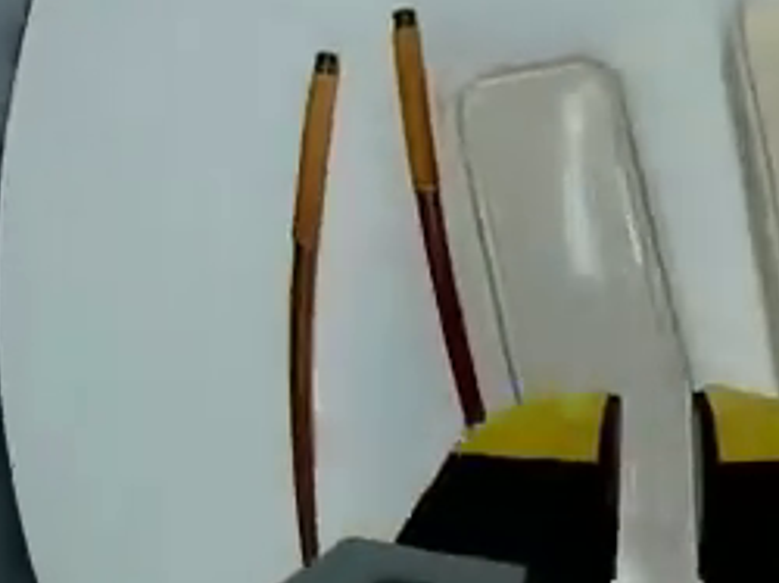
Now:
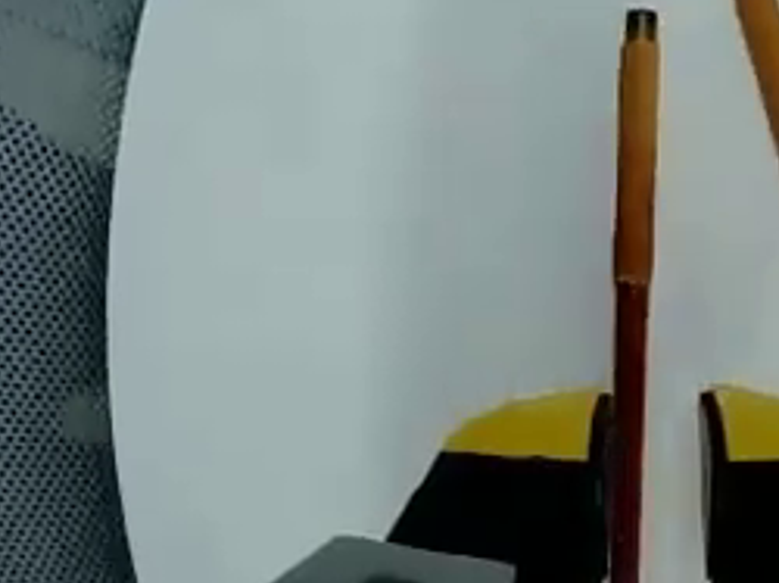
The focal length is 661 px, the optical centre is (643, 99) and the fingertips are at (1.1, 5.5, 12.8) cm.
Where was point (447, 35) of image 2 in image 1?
[213, 62]
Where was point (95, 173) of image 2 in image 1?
out of view
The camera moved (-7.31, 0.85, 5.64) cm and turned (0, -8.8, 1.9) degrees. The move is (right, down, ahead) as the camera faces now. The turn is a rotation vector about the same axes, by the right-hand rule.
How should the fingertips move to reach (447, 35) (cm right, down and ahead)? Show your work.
In image 1: (213, 62)
Lens distortion: too large to triangulate
Depth ≈ 16.1 cm
Right of the camera = (x - centre x) × depth / focal length = (447 - 643) × 16.1 / 661 = -4.8 cm
Down from the camera = (y - centre y) × depth / focal length = (35 - 99) × 16.1 / 661 = -1.6 cm
From the fingertips = (right, down, depth) - fingertips = (-4.8, -1.6, 16.1) - (1.1, 5.5, 12.8) = (-5.9, -7.1, 3.3) cm
Would closing now pinch that exact spot? no
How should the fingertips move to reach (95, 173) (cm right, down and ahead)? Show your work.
In image 1: out of view, so can't triangulate
Depth ≈ 16.1 cm
Right of the camera ≈ -18.1 cm
Down from the camera ≈ 2.4 cm
From the fingertips = (right, down, depth) - fingertips = (-18.1, 2.4, 16.1) - (1.1, 5.5, 12.8) = (-19.2, -3.1, 3.3) cm
Would closing now pinch that exact spot? no
